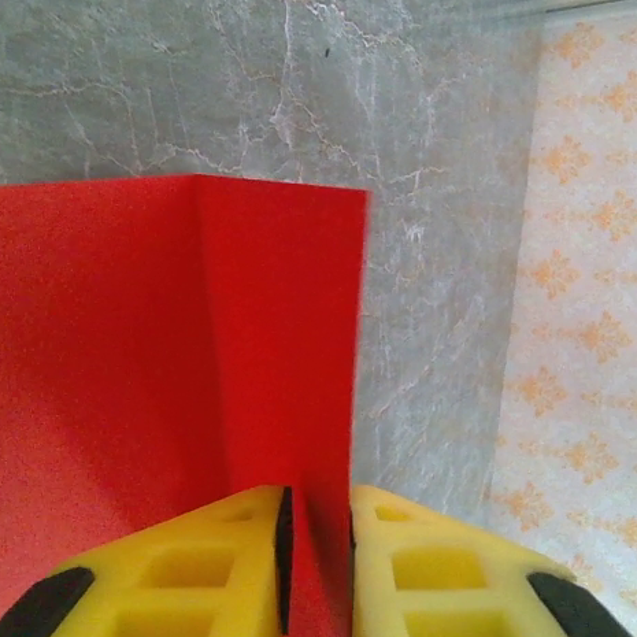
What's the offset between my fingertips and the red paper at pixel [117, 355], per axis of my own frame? Travel 45 millimetres left, 13 millimetres up and 33 millimetres forward.
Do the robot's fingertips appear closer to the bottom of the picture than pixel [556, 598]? No.
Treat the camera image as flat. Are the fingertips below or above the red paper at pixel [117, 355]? The fingertips appear below the red paper at pixel [117, 355] in the camera image.
